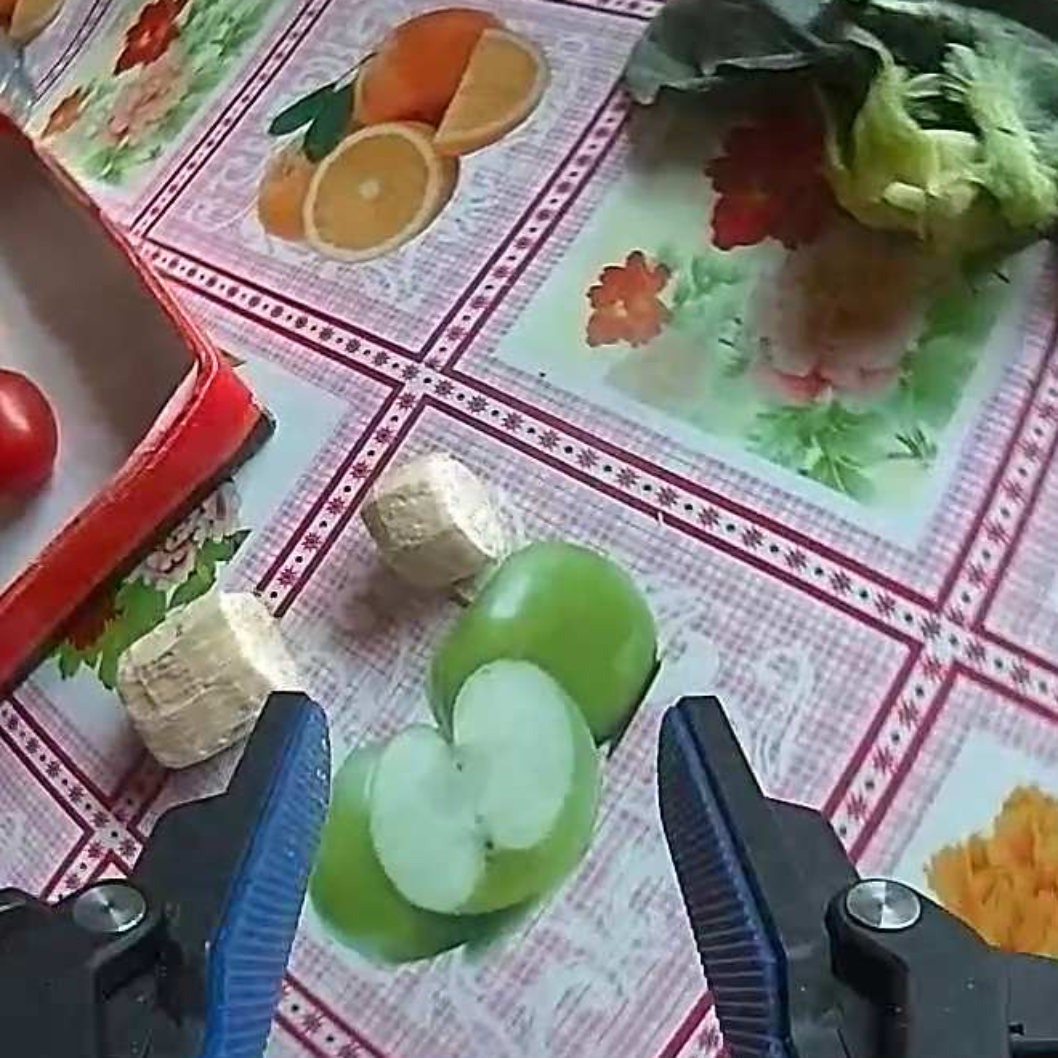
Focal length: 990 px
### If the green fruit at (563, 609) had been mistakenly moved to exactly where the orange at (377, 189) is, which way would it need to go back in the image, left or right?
right

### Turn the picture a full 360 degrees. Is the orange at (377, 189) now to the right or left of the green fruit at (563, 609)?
left

